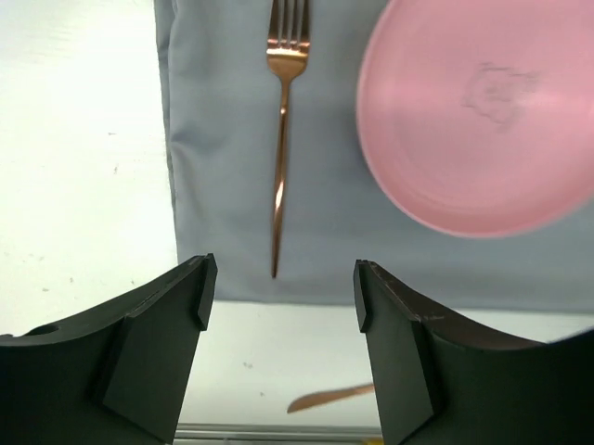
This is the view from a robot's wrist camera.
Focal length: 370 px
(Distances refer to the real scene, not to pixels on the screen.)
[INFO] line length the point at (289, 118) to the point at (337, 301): 0.16 m
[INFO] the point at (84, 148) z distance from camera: 0.26 m
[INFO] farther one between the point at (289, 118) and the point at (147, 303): the point at (289, 118)
